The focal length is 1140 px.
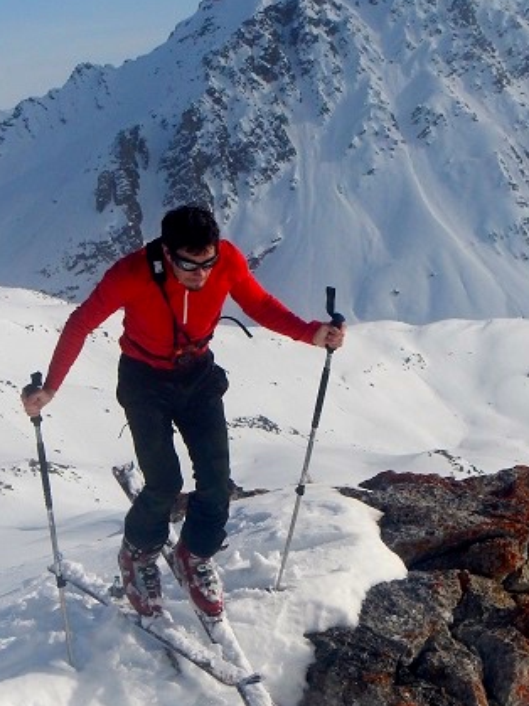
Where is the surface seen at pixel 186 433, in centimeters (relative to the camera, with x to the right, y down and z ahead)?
(-56, 58, 810)

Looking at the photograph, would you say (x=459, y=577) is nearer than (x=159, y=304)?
No

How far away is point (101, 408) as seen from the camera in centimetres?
5197

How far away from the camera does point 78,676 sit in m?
7.67

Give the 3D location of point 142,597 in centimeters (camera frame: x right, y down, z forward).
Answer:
(-88, 175, 807)

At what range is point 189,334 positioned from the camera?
307 inches

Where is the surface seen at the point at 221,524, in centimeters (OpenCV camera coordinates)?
(-31, 125, 821)

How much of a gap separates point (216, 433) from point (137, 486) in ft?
7.03

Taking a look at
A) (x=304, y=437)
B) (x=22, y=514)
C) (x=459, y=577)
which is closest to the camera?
(x=459, y=577)

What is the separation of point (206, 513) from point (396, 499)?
3.07 meters

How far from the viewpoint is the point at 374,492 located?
11.0 m

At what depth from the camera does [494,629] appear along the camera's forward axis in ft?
29.4

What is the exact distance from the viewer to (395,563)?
30.7 feet

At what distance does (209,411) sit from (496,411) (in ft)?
242

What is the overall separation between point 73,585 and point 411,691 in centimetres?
273

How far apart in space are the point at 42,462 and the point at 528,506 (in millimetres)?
5243

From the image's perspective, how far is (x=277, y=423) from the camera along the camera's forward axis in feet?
201

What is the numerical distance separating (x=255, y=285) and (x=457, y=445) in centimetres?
6272

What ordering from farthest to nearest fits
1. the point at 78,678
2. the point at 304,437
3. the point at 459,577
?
the point at 304,437
the point at 459,577
the point at 78,678

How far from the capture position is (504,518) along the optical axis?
10516 millimetres

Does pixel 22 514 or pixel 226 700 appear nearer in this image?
pixel 226 700

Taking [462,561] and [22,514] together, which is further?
[22,514]

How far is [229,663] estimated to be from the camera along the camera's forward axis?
25.4 ft
